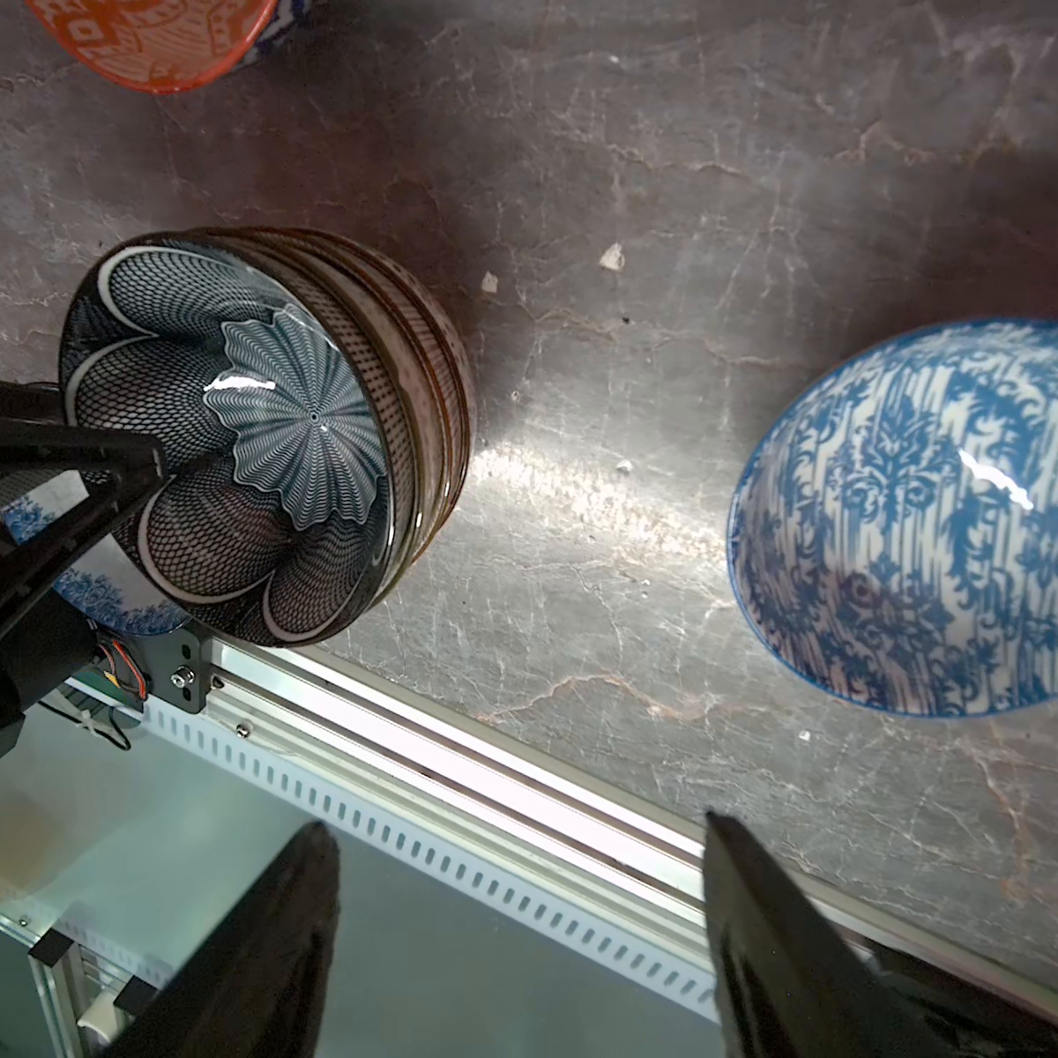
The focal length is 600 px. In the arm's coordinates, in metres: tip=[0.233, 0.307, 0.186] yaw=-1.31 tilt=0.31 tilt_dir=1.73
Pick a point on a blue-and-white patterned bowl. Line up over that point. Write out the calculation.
Blue-and-white patterned bowl: at (977, 519)
Going straight down, the gripper lands at: (644, 470)
Error right in the image ≈ 0.115 m
Error up in the image ≈ 0.000 m
Image right, in the arm's axes = (cos(yaw), sin(yaw)) = (cos(-1.31), sin(-1.31)) = (0.258, -0.966)
Image up, in the arm's axes = (-sin(yaw), cos(yaw)) = (0.966, 0.258)
Move = error right × image right + error up × image up = 0.115 × (0.258, -0.966) + 0.000 × (0.966, 0.258) = (0.030, -0.111) m
Target = tip + move = (0.233, 0.307) + (0.030, -0.111) = (0.263, 0.196) m
Length of the move = √(0.030² + (-0.111)²) = 0.115 m
Lined up to begin with (within 0.02 m)? 0.115 ≥ 0.02, so no
